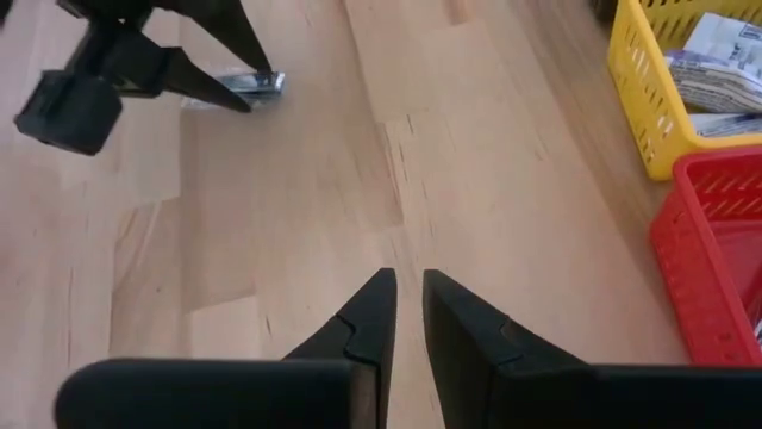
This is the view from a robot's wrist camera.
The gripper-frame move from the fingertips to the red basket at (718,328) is 11.8 cm to the right, 3.5 cm down and 2.5 cm forward.
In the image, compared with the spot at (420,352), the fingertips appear higher.
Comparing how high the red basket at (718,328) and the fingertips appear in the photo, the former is lower.
